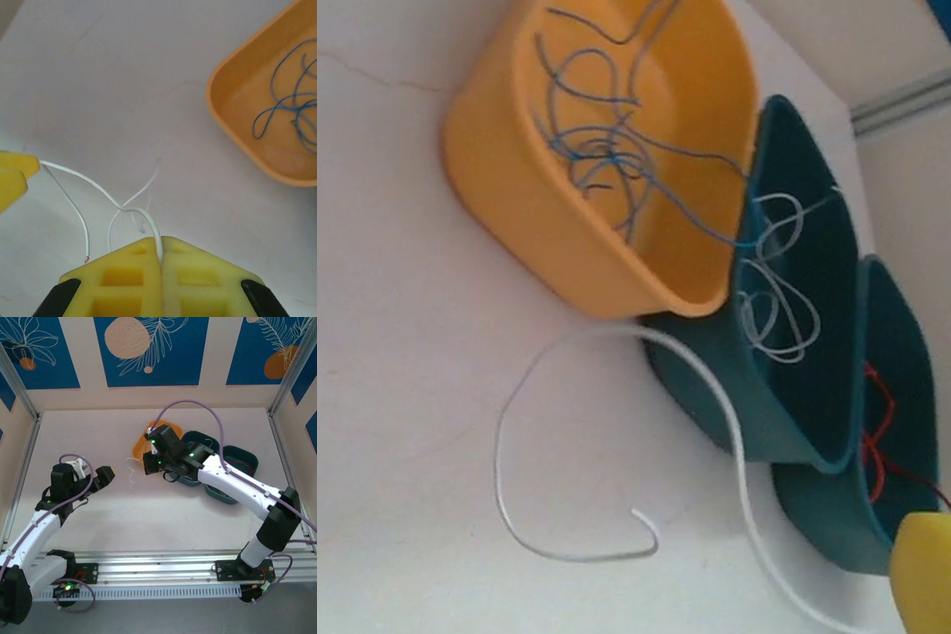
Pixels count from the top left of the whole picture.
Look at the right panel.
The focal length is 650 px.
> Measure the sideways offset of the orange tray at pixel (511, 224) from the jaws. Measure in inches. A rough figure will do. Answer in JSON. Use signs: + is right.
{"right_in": -1}
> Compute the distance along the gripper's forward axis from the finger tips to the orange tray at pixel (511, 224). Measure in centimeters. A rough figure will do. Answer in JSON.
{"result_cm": 21}
